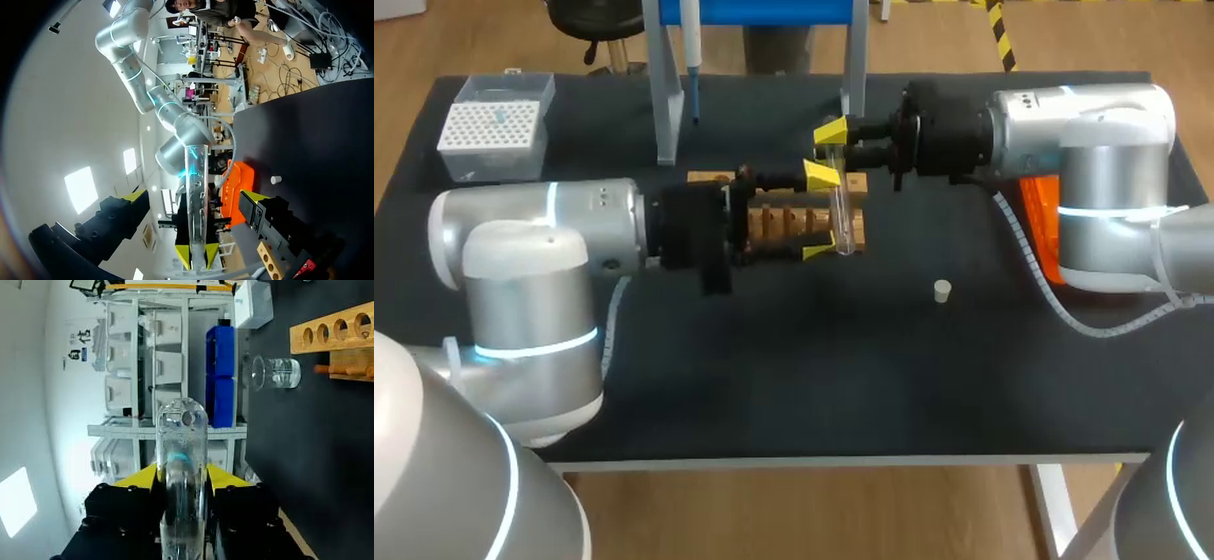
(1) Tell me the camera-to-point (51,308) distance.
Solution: The distance between the lens and point (51,308) is 2.09 m.
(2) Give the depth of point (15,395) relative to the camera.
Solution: Looking through the camera, point (15,395) is about 1.78 m away.
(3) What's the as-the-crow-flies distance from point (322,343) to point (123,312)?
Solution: Measured in 3D, the distance from point (322,343) to point (123,312) is 1.82 m.
